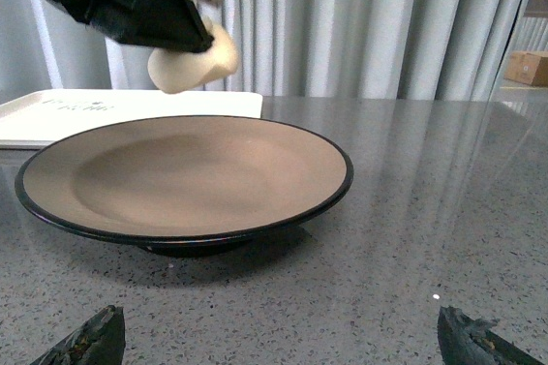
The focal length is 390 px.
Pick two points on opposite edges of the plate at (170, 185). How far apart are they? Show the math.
Actual size: about 19.9 cm
Edges: (15, 185), (350, 185)
Apparent size = 350 - 15 = 335 px
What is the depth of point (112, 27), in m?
0.20
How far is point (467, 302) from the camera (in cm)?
21.5
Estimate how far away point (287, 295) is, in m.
0.22
